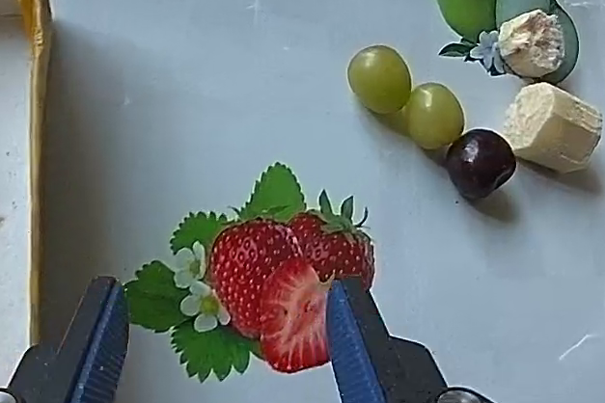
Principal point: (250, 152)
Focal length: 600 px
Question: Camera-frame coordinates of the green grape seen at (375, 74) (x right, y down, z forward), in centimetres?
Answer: 5.8, -2.5, 22.1

